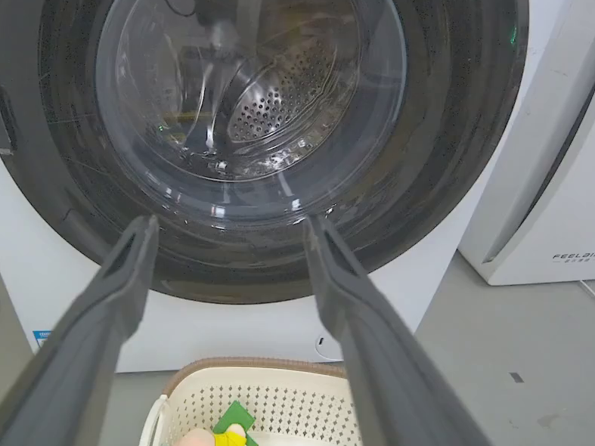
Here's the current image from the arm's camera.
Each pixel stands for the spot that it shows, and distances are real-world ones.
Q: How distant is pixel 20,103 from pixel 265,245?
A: It comes to 29.3 cm.
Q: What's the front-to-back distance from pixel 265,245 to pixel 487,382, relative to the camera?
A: 27.7 cm farther.
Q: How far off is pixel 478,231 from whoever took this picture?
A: That's 93.7 cm.
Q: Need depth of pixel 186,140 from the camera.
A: 40.7 cm.
